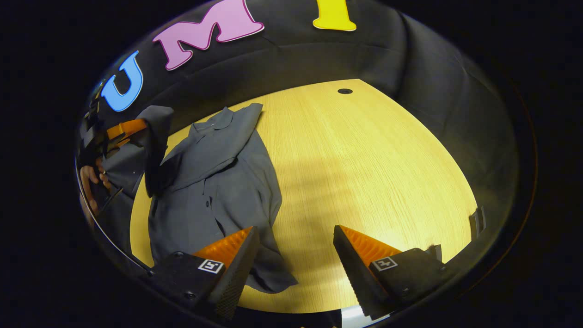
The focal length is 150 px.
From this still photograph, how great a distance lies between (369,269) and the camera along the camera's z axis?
0.193 feet

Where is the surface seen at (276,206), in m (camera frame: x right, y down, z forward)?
(-0.024, 0.077, 0.228)

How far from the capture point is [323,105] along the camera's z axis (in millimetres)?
410

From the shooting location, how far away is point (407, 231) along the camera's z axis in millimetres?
148

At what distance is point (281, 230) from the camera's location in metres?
0.20

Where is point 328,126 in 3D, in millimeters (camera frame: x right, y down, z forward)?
(88, -103, 337)

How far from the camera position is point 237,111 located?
490 millimetres

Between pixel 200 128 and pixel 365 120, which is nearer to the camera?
pixel 365 120

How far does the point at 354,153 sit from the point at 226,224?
268mm

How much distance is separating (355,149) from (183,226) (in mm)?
405

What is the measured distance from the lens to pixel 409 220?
6.19 inches

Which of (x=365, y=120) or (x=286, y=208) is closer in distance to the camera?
(x=286, y=208)

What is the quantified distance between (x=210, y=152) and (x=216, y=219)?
23.6 cm

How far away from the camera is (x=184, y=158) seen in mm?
396

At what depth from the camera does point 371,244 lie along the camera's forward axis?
90 mm

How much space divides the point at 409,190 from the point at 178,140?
2.649 ft

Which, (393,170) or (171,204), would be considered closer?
(393,170)
